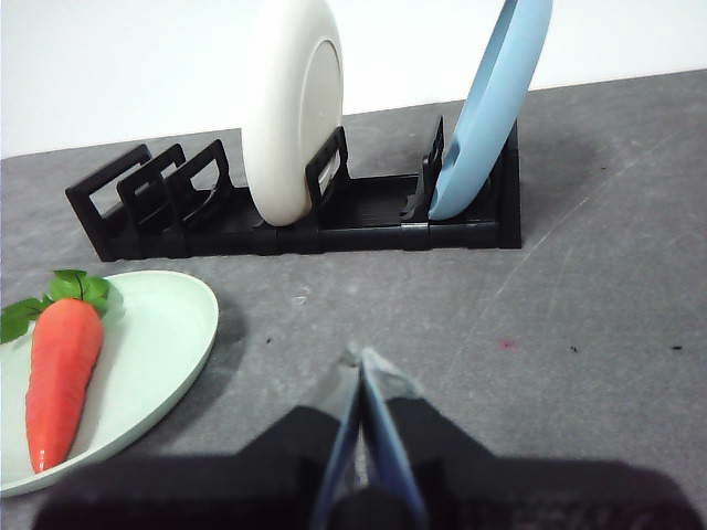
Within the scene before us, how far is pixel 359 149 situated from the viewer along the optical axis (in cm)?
63.2

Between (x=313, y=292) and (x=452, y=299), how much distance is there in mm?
108

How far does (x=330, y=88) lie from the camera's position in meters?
0.437

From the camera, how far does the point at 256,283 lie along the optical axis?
41.2cm

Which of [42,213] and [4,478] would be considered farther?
[42,213]

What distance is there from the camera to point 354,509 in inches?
6.71

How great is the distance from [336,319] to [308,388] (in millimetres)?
63

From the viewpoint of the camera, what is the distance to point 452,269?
37.6 cm

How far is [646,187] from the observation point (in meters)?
0.423

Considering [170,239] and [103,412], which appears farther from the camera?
[170,239]

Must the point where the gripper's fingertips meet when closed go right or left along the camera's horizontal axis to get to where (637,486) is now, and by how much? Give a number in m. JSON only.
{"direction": "right", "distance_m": 0.030}

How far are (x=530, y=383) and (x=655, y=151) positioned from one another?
0.325m

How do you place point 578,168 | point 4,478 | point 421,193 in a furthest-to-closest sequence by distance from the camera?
1. point 578,168
2. point 421,193
3. point 4,478

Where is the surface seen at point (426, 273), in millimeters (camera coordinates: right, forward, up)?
(49, 379, -8)

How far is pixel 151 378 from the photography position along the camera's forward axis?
12.97 inches

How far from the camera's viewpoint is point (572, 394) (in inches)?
10.31

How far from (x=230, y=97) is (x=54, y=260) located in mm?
394

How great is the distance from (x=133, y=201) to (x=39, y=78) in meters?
0.535

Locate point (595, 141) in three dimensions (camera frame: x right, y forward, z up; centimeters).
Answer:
(24.2, 51.8, 12.6)

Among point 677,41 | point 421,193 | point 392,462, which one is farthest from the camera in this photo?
point 677,41

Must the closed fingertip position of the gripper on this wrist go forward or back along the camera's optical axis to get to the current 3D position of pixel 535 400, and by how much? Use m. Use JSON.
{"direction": "forward", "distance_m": 0.130}

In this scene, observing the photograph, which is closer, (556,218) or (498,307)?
(498,307)

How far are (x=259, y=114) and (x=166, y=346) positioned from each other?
176mm

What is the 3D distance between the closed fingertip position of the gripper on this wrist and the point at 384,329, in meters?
0.201

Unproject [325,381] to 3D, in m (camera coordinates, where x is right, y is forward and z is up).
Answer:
(-0.008, 0.108, -0.026)

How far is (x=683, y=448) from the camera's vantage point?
0.743 feet

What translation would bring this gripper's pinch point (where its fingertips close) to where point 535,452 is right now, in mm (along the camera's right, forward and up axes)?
(83, 105, -64)
